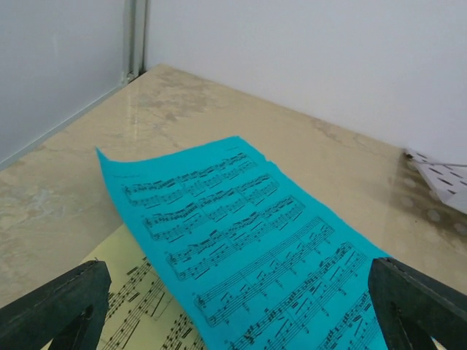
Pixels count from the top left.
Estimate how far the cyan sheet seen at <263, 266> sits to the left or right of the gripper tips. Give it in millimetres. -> right by 23 mm
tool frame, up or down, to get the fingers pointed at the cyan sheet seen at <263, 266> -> down
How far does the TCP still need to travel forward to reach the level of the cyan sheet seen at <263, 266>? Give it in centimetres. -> 11.8 cm
